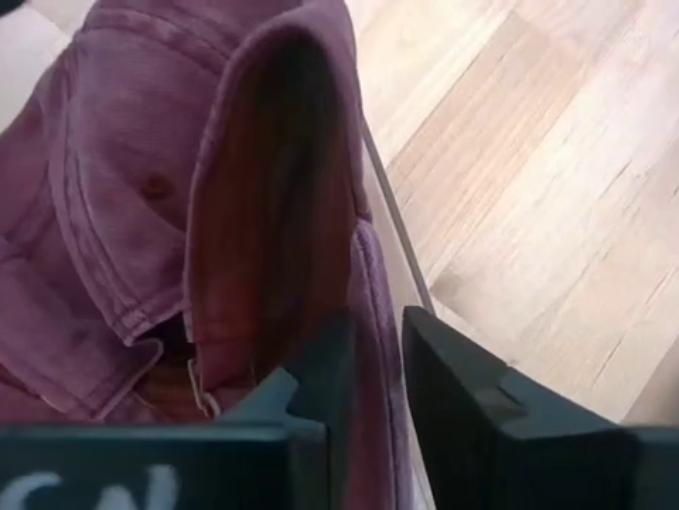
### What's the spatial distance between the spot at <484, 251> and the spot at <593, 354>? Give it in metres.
0.062 m.

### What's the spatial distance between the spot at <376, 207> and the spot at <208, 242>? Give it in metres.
0.100 m.

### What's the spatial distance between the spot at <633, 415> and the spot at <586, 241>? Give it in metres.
0.074 m.

